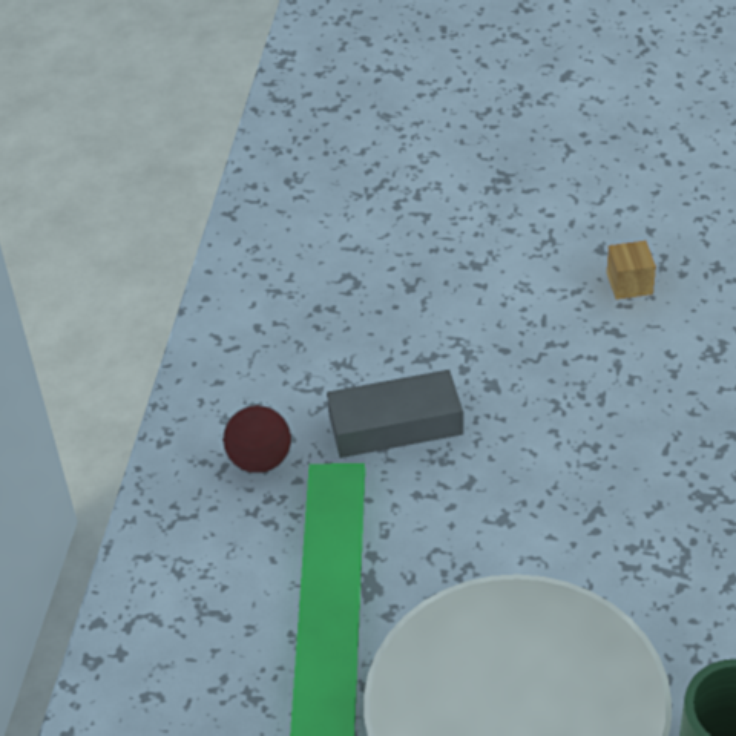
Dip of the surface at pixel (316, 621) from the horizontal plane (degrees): 0 deg
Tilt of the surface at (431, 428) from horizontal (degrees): 90 deg
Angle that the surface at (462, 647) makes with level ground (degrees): 36 deg
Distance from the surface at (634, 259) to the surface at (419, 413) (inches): 7.3 inches
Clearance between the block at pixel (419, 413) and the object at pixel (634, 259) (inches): 5.2 inches
